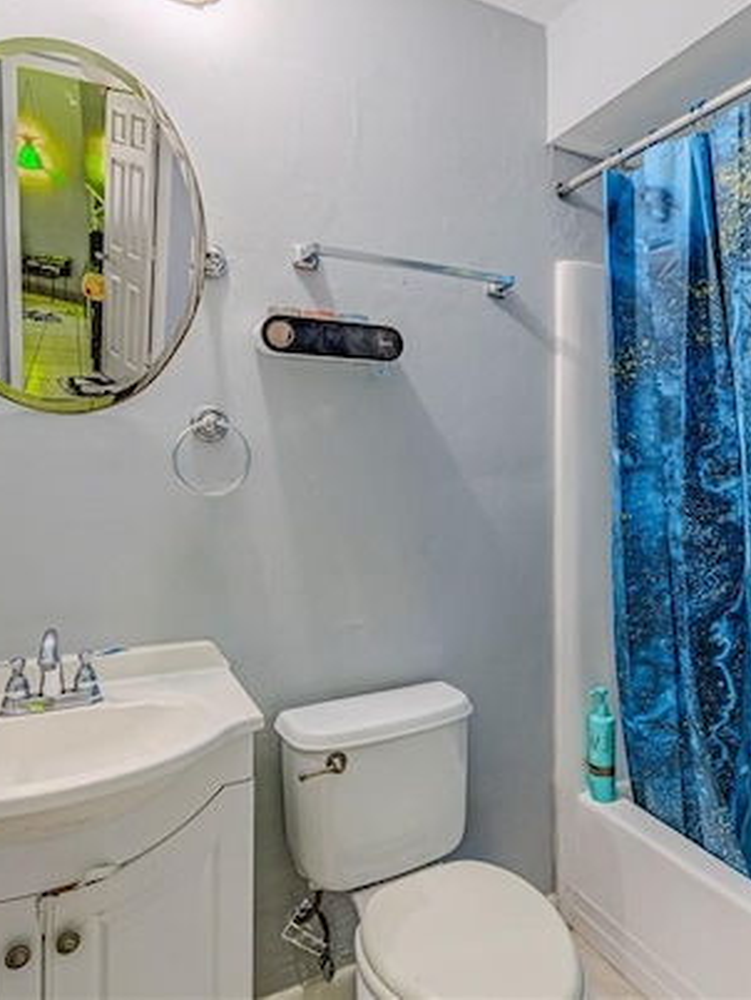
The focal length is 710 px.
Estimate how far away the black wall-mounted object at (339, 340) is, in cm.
144.4
